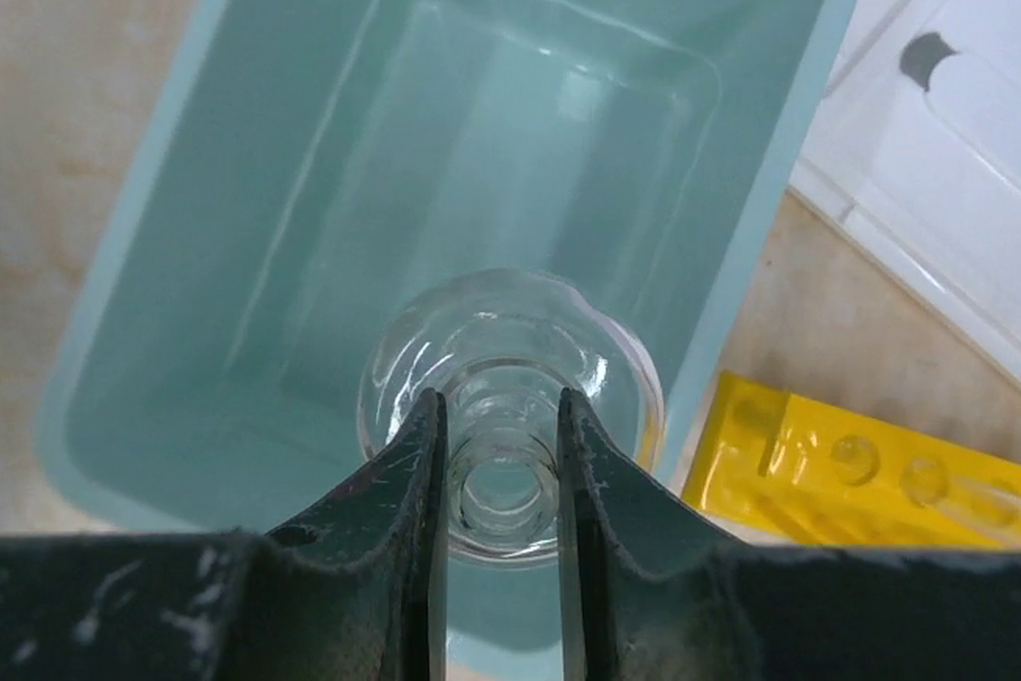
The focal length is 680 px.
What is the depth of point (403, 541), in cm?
7.5
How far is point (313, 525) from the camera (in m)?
0.077
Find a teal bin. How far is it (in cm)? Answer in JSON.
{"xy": [166, 338], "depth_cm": 27.3}
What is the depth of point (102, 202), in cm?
37.7
